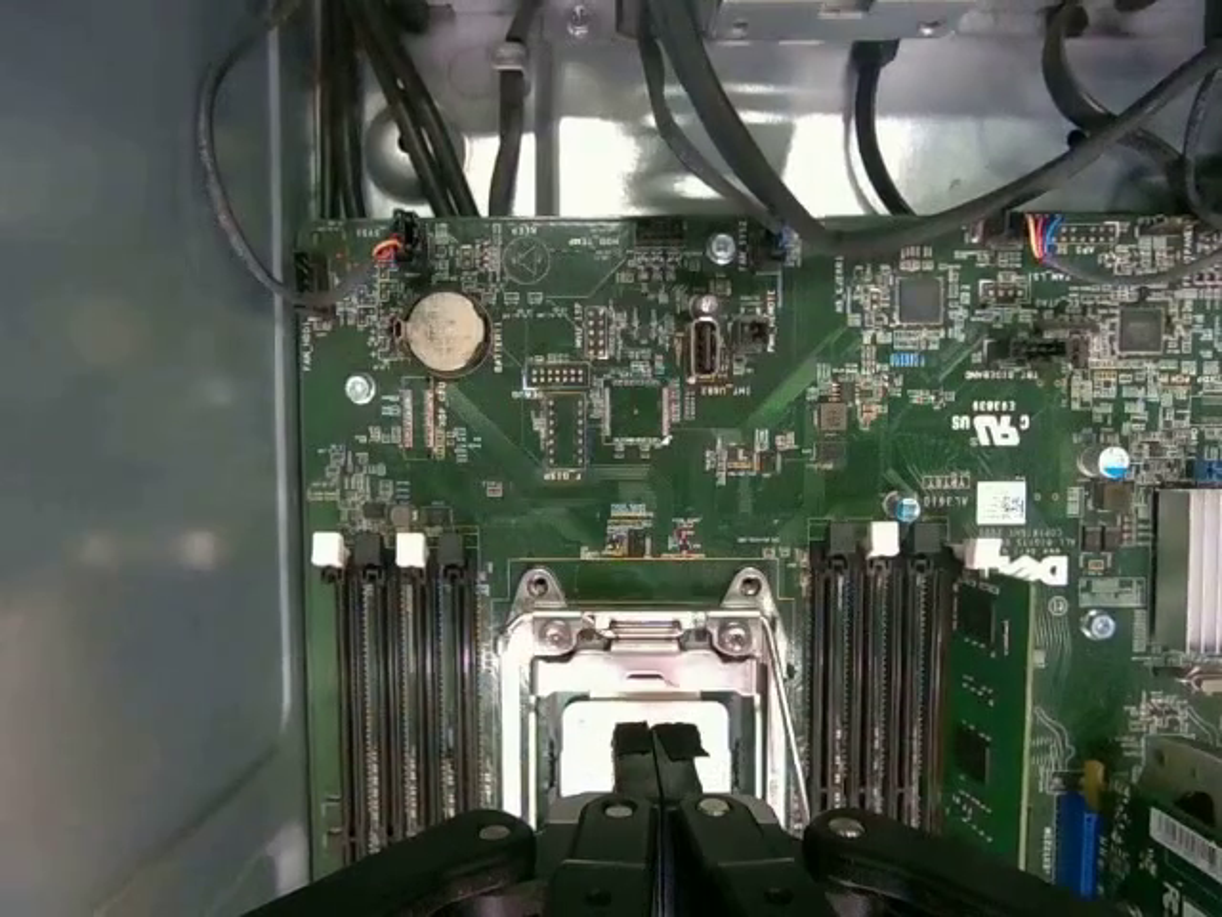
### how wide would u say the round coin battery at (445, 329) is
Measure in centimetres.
2.2 centimetres

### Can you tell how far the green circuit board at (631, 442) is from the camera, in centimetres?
19.9 centimetres

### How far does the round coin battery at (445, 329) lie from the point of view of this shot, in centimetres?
19.2 centimetres

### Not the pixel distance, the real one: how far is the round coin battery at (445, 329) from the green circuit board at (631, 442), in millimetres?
55 millimetres

